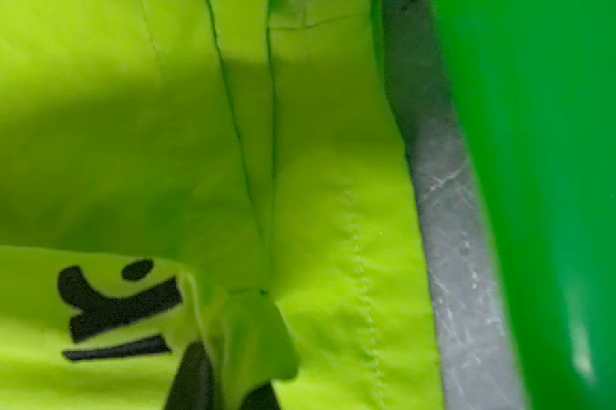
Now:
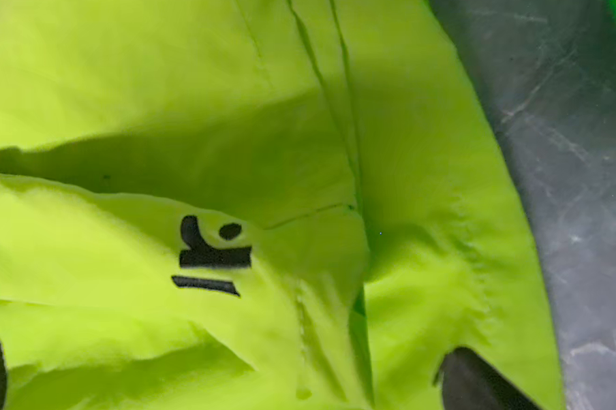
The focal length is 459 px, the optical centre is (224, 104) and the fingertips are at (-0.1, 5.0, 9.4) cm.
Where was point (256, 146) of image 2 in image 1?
[149, 202]
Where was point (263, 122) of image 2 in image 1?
[160, 174]
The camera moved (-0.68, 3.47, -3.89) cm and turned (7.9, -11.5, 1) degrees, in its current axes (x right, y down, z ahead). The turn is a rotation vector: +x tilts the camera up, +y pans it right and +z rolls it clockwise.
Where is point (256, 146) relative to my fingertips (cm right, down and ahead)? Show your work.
Same point in image 1: (149, 202)
Lens distortion: small
Without the rotation = (149, 202) rotated by (-7.9, 11.5, -1) degrees = (243, 270)
Parallax in y = 270 - 146 = 124 px
Pixels from centre = 270 - 104 = 166 px
Depth = (focal length * move down - pixels from centre * move ahead) / parallax = (459 * 3.47 - 166 * (-3.89)) / 124 = (1592.73 - (-645.74)) / 124 = 2238.47 / 124 = 18.1 cm
Right of the camera = (x - centre x) * depth / focal length = (256 - 224) * 18.1 / 459 = 1.3 cm
Down from the camera = (y - centre y) * depth / focal length = (146 - 104) * 18.1 / 459 = 1.7 cm
Offset = (right, down, depth) - fingertips = (1.3, 1.7, 18.1) - (-0.1, 5.0, 9.4) = (1.4, -3.3, 8.7) cm
Between the fingers? no
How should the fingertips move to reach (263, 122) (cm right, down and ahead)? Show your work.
Same point in image 1: (160, 174)
Lens distortion: small
Without the rotation = (160, 174) rotated by (-7.9, 11.5, -1) degrees = (254, 240)
Parallax in y = 240 - 122 = 118 px
Pixels from centre = 240 - 104 = 136 px
Depth = (focal length * move down - pixels from centre * move ahead) / parallax = (459 * 3.47 - 136 * (-3.89)) / 118 = (1592.73 - (-529.04)) / 118 = 2121.77 / 118 = 18.0 cm
Right of the camera = (x - centre x) * depth / focal length = (263 - 224) * 18.0 / 459 = 1.5 cm
Down from the camera = (y - centre y) * depth / focal length = (122 - 104) * 18.0 / 459 = 0.7 cm
Offset = (right, down, depth) - fingertips = (1.5, 0.7, 18.0) - (-0.1, 5.0, 9.4) = (1.6, -4.3, 8.6) cm
Between the fingers? no
